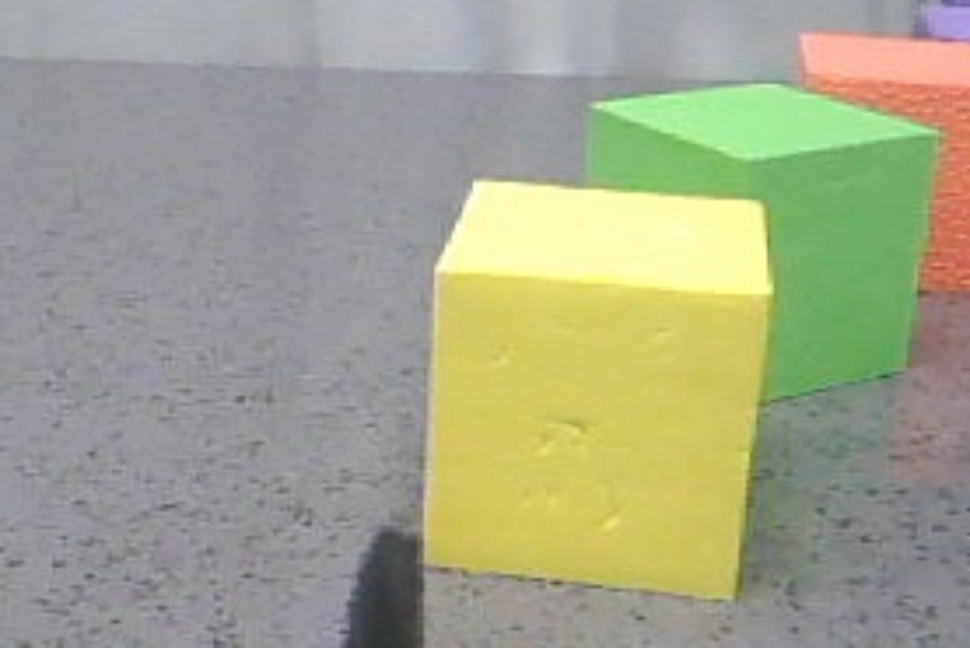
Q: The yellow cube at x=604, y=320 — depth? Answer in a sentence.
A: The range from the camera to the yellow cube at x=604, y=320 is 12.1 inches.
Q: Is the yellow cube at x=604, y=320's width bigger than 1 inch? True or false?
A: True
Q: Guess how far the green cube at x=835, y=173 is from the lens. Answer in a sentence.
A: From where the picture was taken, the green cube at x=835, y=173 is about 15.7 inches away.
